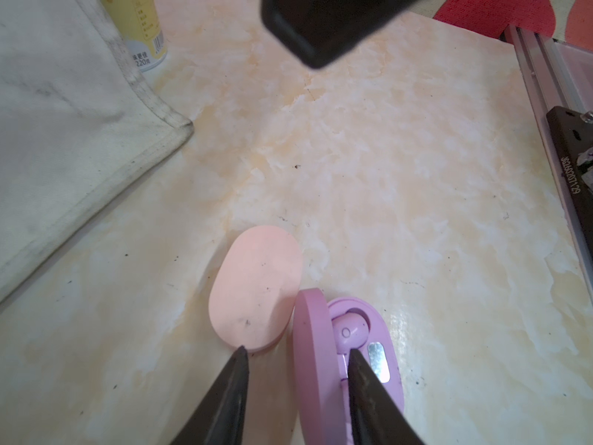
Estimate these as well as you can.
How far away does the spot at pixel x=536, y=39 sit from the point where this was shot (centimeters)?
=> 37.4
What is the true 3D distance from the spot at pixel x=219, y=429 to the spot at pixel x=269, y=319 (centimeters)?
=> 5.1
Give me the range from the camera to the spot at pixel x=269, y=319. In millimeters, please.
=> 114
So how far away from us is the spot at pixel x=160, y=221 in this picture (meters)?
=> 0.156
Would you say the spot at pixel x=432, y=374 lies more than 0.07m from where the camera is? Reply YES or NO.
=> YES
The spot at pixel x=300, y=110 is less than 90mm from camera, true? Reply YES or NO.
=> NO
